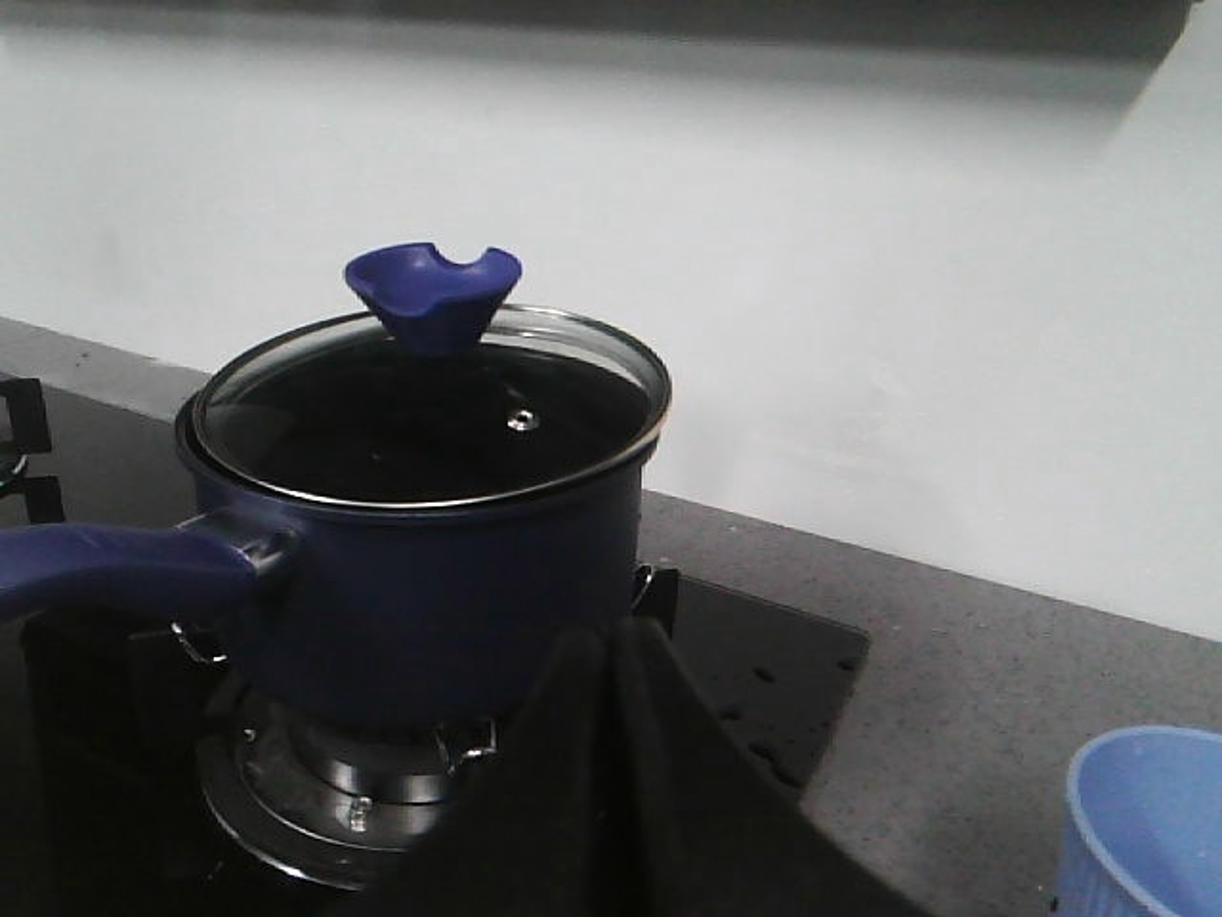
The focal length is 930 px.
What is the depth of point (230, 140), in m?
0.691
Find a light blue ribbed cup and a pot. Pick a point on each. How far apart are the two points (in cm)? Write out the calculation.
Light blue ribbed cup: at (1142, 830), depth ≈ 26.2 cm
Pot: at (384, 583), depth ≈ 27.8 cm
Difference in the image plane ≈ 22.5 cm
Depth difference = 27.8 - 26.2 = 1.6 cm
Total distance = √(difference in the image plane² + depth difference²) = √(22.5² + 1.6²) = 22.6 cm
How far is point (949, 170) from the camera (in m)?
0.495
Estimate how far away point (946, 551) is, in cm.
56.4
